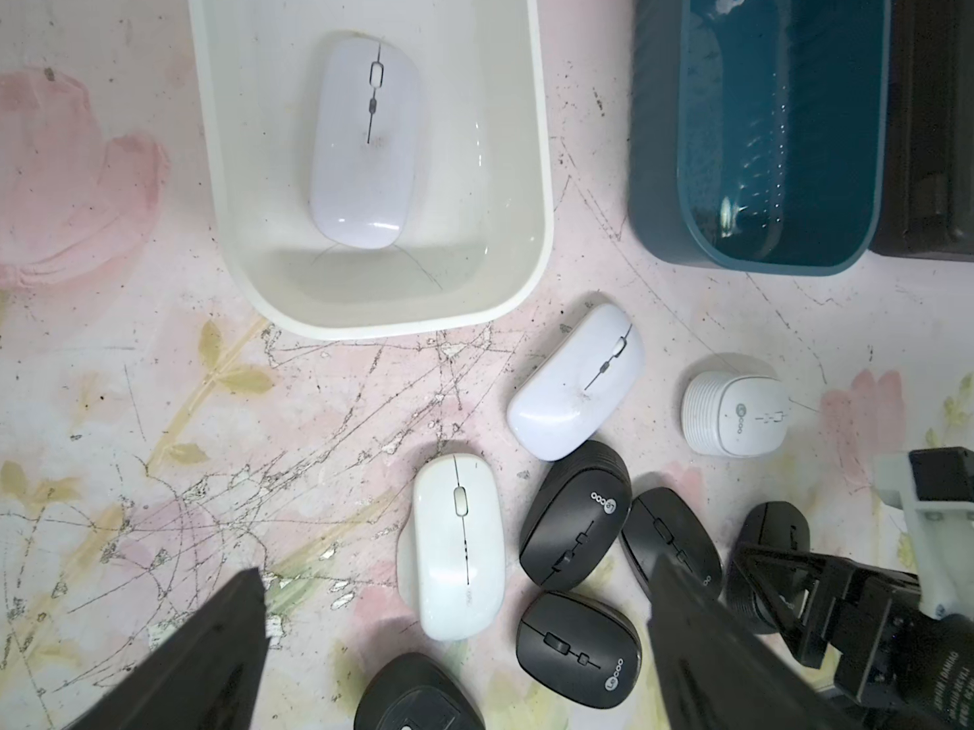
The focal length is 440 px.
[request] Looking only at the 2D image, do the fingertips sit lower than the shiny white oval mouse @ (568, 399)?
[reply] yes
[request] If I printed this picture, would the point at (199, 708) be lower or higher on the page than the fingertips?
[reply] lower
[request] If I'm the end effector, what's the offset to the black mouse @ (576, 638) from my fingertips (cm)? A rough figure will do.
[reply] 8 to the right / 21 down / 12 forward
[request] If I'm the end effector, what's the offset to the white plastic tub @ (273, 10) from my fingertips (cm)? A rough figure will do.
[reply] 11 to the left / 13 up / 24 forward
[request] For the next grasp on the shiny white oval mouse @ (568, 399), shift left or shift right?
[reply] right
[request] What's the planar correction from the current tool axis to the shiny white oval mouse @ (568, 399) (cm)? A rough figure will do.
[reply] 7 to the right / 7 down
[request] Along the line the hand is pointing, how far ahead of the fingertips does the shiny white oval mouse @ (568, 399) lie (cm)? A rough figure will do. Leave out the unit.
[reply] 18
